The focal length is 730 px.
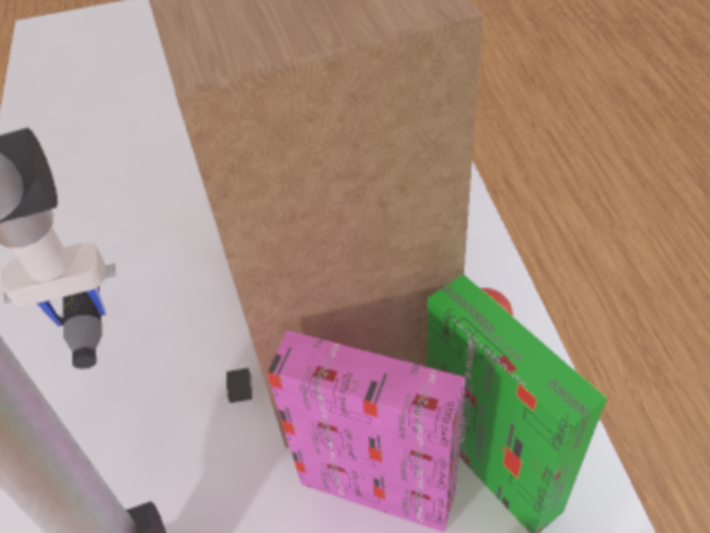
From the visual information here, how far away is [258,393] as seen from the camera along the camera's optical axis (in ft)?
3.478

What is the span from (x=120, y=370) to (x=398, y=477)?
48.9 centimetres

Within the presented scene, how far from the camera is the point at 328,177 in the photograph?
0.658 meters

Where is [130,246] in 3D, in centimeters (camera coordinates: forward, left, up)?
(126.1, 39.1, 3.5)

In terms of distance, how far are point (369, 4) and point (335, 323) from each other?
1.184 feet

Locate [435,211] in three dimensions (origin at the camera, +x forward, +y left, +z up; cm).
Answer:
(74.2, -8.1, 5.6)

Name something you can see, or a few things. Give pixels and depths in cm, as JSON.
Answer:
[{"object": "bottle", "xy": [81, 328], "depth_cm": 90.7}, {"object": "box", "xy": [512, 404], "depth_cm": 76.1}]

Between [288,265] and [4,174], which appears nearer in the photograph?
[4,174]

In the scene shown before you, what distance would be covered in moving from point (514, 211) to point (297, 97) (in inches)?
67.06

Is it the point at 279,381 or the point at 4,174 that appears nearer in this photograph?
the point at 4,174

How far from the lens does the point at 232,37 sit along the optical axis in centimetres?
59.0

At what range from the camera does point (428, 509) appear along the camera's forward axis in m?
0.879

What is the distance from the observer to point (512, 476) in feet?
2.825

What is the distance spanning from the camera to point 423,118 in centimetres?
64.3

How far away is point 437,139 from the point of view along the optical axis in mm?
668

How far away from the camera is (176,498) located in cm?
96.8

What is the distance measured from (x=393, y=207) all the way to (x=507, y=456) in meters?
0.330
